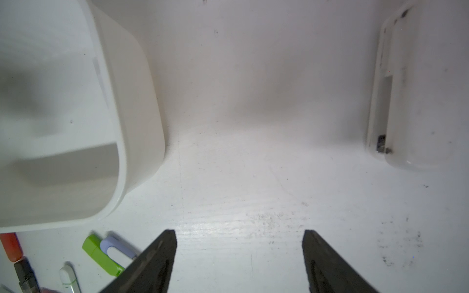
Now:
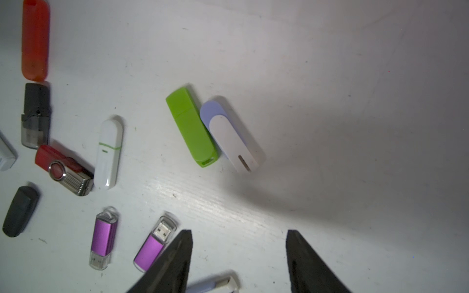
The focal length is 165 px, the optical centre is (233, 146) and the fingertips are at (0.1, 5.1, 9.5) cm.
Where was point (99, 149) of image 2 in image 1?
[63, 287]
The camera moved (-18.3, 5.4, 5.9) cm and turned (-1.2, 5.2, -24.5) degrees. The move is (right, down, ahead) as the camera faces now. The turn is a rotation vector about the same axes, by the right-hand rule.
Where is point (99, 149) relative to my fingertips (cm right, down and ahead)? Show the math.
In image 1: (63, 287)
Lens distortion: small
With the camera's turn undone = (63, 287) rotated by (1.2, -5.2, 24.5) degrees = (-18, 203)
Shift in x = -18 - 99 = -117 px
Pixels from centre = -18 - 233 = -251 px
Depth = (focal length · move right - pixels from centre · move ahead) / shift = (165 · (-18.3) - (-251) · 5.9) / (-117) = (-3019.5 - (-1480.9)) / (-117) = -1538.6 / (-117) = 13.2 cm
Right of the camera = (x - centre x) · depth / focal length = (99 - 233) · 13.2 / 165 = -10.7 cm
Down from the camera = (y - centre y) · depth / focal length = (149 - 146) · 13.2 / 165 = 0.2 cm
Offset = (right, down, depth) - fingertips = (-10.7, 0.2, 13.2) - (0.1, 5.1, 9.5) = (-10.8, -4.9, 3.7) cm
Would the fingertips close on that exact spot? no
